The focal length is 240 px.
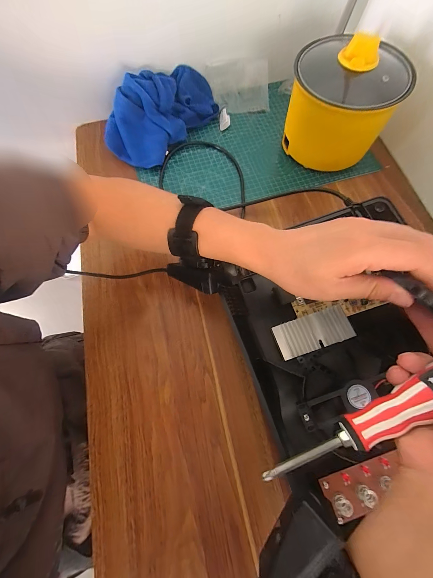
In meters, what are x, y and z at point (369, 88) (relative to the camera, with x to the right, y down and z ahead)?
(0.251, -0.329, 0.398)

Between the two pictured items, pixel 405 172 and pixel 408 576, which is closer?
pixel 408 576

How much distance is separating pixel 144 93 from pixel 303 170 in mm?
318

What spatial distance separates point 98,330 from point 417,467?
1.227ft

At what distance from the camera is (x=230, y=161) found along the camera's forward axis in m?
0.478

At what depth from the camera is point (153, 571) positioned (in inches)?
10.48

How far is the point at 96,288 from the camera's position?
38.3 centimetres

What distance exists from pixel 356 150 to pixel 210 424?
479mm

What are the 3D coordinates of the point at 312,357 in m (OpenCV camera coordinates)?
(0.126, 0.090, 0.320)

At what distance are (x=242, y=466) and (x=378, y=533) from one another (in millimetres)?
172

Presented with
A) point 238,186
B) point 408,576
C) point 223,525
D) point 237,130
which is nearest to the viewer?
point 408,576

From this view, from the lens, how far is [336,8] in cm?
44.5

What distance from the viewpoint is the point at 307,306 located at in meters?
0.337

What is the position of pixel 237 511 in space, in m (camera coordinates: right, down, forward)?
(0.024, 0.258, 0.281)

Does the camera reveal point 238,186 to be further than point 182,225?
Yes

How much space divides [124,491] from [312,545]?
0.761ft

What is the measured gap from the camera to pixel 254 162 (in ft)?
1.541

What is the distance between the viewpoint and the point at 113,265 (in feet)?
1.351

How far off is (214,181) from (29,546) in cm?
51.0

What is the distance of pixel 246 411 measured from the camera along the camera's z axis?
319 mm

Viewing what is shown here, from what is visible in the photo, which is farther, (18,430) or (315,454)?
(18,430)

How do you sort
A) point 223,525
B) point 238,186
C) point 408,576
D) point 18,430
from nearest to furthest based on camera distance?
point 408,576
point 18,430
point 223,525
point 238,186

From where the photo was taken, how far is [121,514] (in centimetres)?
28.4
